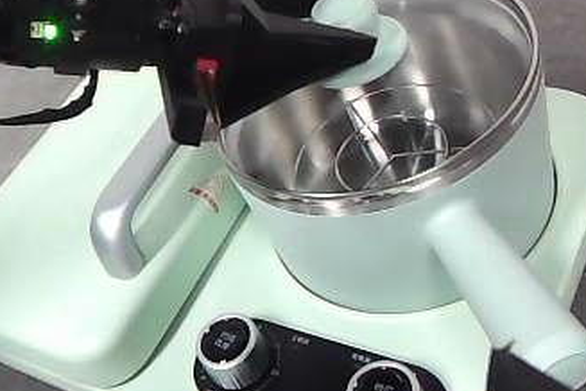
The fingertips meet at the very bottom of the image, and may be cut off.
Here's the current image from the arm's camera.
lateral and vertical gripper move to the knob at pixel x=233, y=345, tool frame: right 4 millimeters; down 147 millimeters
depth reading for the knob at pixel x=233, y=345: 401 millimeters
